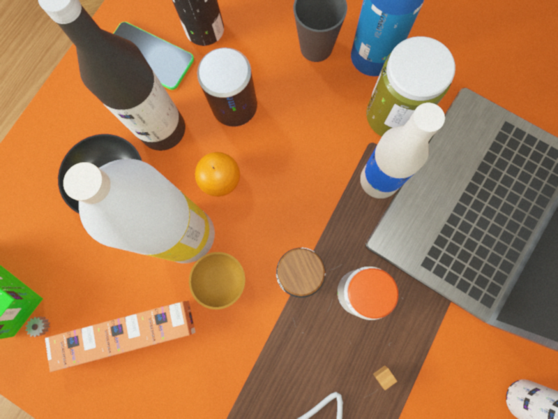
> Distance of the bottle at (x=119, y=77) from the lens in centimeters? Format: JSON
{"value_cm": 45.0}
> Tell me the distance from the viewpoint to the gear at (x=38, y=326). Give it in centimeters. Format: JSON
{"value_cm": 60.1}
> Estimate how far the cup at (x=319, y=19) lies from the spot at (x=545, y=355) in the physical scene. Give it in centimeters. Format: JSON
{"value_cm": 60.0}
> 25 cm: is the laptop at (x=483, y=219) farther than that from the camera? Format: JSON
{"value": true}
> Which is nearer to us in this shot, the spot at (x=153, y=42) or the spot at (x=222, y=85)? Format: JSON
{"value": "spot at (x=222, y=85)"}
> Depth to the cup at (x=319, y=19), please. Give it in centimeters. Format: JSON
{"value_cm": 64.7}
